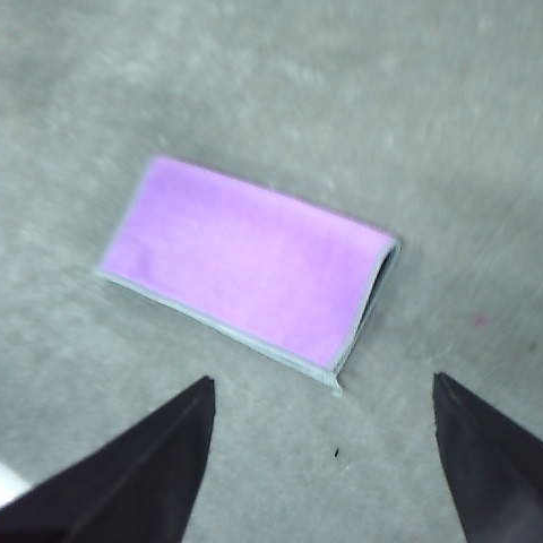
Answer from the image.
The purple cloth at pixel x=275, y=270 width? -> 117 mm
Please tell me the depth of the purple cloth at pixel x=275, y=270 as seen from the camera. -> 399 mm
